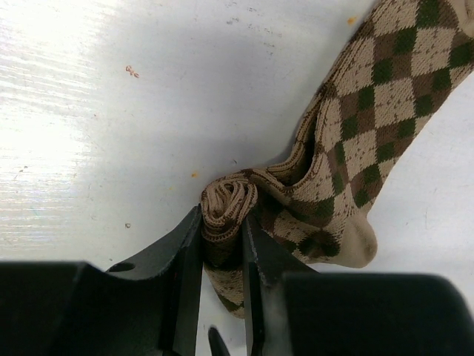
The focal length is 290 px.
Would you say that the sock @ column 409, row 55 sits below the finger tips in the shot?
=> no
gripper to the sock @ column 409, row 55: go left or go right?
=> right
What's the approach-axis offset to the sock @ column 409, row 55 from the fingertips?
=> 6.3 cm
